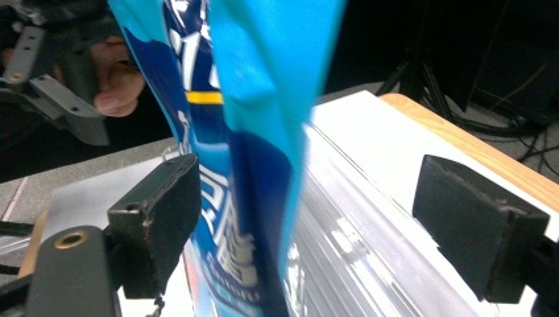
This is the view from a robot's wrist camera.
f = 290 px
The picture puts the bag at pixel (243, 164) at a depth of 8.8 cm.
The picture puts the spot at (298, 251) at a depth of 28.0 cm.
Along the camera's viewing axis, the spot at (313, 242) is 28.6 cm out.
The spot at (121, 36) lies at roughly 20.1 cm from the camera.
